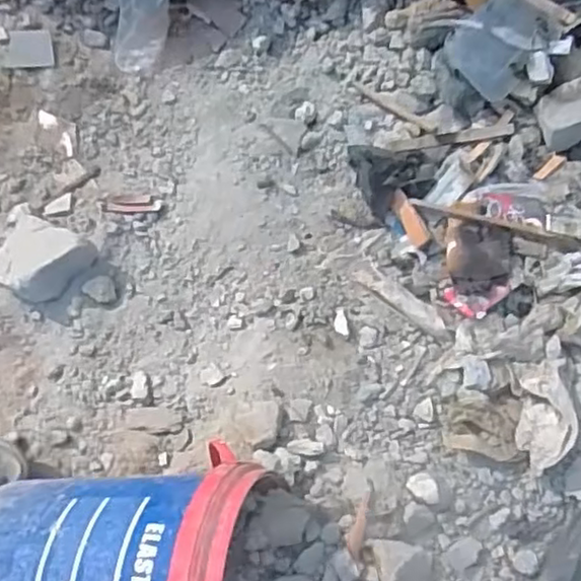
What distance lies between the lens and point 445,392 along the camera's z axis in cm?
96.1

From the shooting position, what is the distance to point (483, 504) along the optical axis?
0.92 m

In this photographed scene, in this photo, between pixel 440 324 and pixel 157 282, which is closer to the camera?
pixel 440 324

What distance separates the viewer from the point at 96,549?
0.75m

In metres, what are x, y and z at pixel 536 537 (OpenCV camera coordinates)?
(0.339, 0.340, 0.896)

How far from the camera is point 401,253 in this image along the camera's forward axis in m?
1.07

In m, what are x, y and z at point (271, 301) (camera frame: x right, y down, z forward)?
(-0.030, 0.018, 1.070)

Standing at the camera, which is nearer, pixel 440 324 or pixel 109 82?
pixel 440 324

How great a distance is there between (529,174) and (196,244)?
0.57 metres

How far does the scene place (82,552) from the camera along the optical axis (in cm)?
75.3

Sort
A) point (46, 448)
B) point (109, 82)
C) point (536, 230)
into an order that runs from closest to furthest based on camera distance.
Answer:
point (536, 230)
point (46, 448)
point (109, 82)

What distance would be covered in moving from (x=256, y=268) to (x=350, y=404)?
277 millimetres

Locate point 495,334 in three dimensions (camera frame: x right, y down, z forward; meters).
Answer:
(0.299, 0.064, 0.965)

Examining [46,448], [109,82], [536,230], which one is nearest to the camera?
[536,230]

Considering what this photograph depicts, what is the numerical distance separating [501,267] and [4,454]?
82.1 cm

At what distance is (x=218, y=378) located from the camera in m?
1.07

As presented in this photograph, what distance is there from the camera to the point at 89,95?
1.35 metres

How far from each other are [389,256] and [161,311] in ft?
1.32

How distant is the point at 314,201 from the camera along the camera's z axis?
1154mm

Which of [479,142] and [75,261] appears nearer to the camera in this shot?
[479,142]

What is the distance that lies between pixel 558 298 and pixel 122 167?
2.731 feet

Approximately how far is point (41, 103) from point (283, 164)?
52.0cm

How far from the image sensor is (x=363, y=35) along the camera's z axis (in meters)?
1.23
